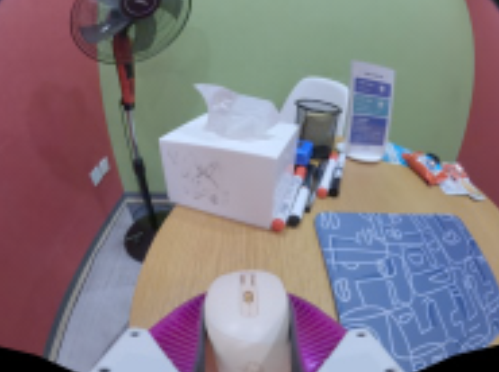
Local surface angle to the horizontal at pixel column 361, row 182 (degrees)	0
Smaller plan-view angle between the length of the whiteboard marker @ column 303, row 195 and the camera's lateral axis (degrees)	68
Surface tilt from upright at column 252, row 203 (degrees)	1
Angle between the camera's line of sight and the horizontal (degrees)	33
